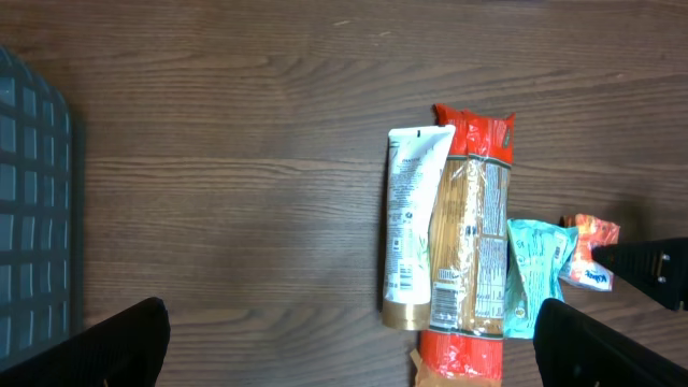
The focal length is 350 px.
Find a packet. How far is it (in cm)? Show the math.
Pixel: (584, 273)
Opposite edges: (583, 286), (592, 216)
Size in the image = sqrt((592 - 583)^2 + (286 - 216)^2) = 71 px
True size: about 7.8 cm
Distance = focal length * true size / size in the image = 350 * 7.8 / 71 = 38.5 cm
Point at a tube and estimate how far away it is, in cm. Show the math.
Pixel: (419, 144)
Opposite edges: (395, 328), (422, 127)
Size in the image = sqrt((422 - 395)^2 + (328 - 127)^2) = 203 px
True size: about 20.9 cm
Distance = focal length * true size / size in the image = 350 * 20.9 / 203 = 36.0 cm
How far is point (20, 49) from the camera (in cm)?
38.3
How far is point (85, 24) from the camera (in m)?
0.392
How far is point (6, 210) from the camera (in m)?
0.254
